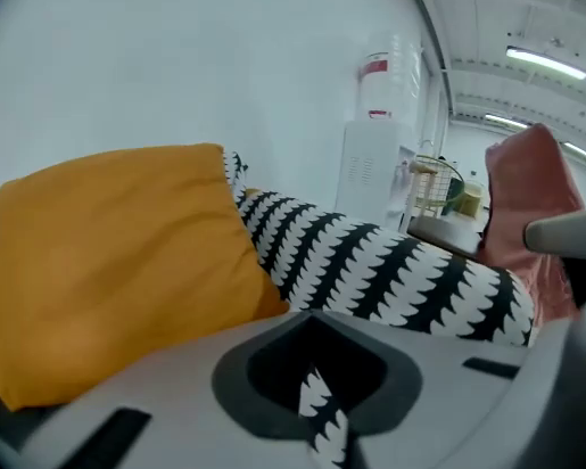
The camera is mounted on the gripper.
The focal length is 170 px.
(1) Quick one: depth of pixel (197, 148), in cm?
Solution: ~31.8 cm
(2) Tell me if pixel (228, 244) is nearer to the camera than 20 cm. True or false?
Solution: False
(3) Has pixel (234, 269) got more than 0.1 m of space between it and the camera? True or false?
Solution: True
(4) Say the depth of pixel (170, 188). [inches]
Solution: ~9.4 in
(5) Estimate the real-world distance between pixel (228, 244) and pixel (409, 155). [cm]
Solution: ~88.4 cm
